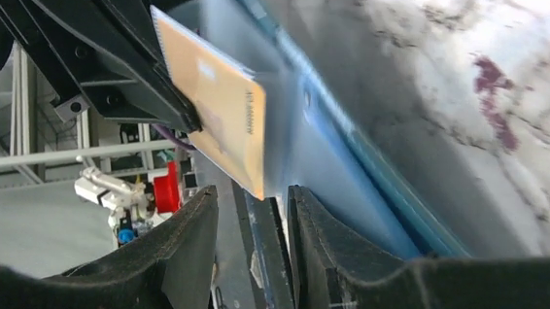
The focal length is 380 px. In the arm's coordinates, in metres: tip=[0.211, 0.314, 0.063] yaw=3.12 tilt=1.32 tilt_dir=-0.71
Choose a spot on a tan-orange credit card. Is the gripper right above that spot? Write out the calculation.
Tan-orange credit card: pixel (213, 107)
Spot straight below the gripper: (364, 180)
Gap right in the image: about -0.020 m
Gap up in the image: about 0.033 m
Image right, in the arm's axes = (cos(yaw), sin(yaw)) = (cos(3.12), sin(3.12)) = (-1.000, 0.022)
Image up, in the arm's axes = (-sin(yaw), cos(yaw)) = (-0.022, -1.000)
Move = gap right * image right + gap up * image up = -0.020 * (-1.000, 0.022) + 0.033 * (-0.022, -1.000) = (0.019, -0.033) m
Goal = tip + move = (0.211, 0.314) + (0.019, -0.033) = (0.230, 0.281) m
Length of the move = sqrt(0.019^2 + (-0.033)^2) = 0.038 m
Lined up (within 0.02 m)? 0.038 >= 0.02, so no
